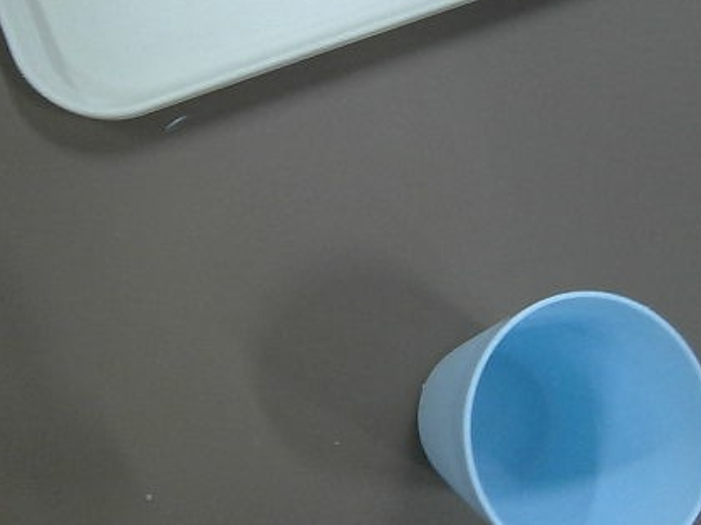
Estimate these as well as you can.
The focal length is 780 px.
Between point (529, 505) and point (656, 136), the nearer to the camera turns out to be point (529, 505).
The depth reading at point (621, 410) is 26.4 centimeters.
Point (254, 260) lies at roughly 28.9 centimeters from the camera.
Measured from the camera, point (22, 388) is 26.7 centimeters away.
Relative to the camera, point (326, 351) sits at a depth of 28.9 centimeters.
